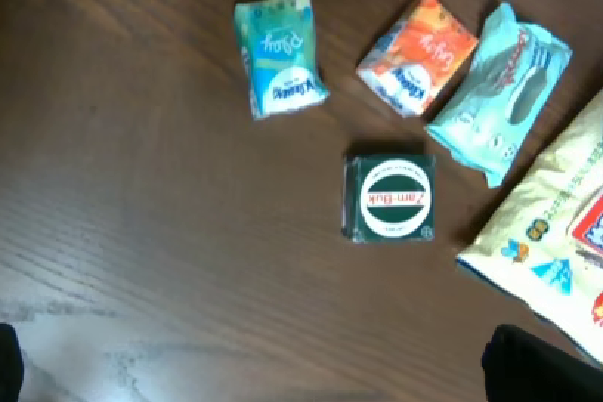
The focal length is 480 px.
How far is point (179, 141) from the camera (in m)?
0.337
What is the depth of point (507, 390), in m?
0.085
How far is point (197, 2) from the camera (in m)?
0.333
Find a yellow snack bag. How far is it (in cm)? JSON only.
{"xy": [591, 235], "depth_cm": 34.5}
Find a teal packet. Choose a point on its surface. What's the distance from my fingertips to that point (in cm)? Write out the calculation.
Where the fingertips would meet: at (244, 354), depth ≈ 9.5 cm
Teal packet: at (484, 123), depth ≈ 34.0 cm
Forward = object depth - fingertip depth = 34.0 - 9.5 = 24.5 cm
Right of the fingertips ≈ 16.7 cm
Down from the fingertips ≈ -7.7 cm
Total distance = √(forward² + right² + down²) = √(24.5² + 16.7² + (-7.7)²) = 30.6 cm
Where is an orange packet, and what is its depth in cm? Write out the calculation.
Position in the image: (414, 59)
Edges: (381, 97), (454, 18)
Size in pixels = √((454 - 381)² + (97 - 18)²) = 108 px
True size ≈ 7.5 cm
Distance = focal length × true size / size in pixels = 480 × 7.5 / 108 = 33.3 cm
